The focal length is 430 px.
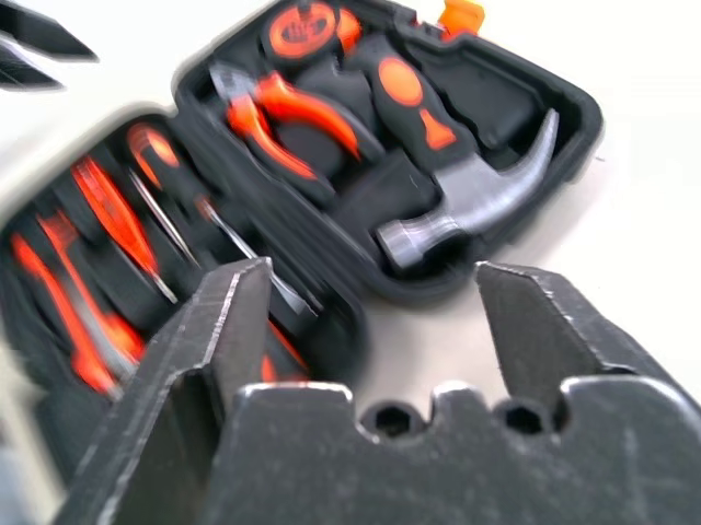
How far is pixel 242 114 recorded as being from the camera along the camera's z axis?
0.811 feet

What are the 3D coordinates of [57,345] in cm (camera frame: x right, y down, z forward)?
(-14.9, 4.5, 22.0)

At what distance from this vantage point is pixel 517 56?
225 millimetres

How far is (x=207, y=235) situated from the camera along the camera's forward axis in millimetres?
223

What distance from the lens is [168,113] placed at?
0.260 meters

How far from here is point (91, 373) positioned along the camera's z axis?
204 mm

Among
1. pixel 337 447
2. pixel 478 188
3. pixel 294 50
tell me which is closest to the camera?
pixel 337 447

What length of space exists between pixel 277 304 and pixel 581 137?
0.165 metres

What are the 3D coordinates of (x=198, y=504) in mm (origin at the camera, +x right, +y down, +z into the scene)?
(-24, 40, 70)

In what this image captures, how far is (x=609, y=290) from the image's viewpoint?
20.8 cm

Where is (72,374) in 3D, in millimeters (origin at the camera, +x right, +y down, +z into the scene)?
(-136, 58, 212)

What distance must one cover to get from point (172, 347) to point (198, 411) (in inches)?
0.43

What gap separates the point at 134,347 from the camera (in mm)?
208

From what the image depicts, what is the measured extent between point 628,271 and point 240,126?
0.719 ft

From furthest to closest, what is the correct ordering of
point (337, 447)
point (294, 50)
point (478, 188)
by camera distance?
point (294, 50), point (478, 188), point (337, 447)

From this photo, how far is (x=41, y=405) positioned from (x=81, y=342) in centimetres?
4.0

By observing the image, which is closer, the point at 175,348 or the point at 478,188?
the point at 175,348

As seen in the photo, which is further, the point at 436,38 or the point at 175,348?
the point at 436,38

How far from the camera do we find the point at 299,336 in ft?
0.641

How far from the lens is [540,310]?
2.93 inches

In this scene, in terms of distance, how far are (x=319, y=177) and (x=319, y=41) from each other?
3.81 inches

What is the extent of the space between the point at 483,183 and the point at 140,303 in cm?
17.7

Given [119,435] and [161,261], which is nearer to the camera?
[119,435]
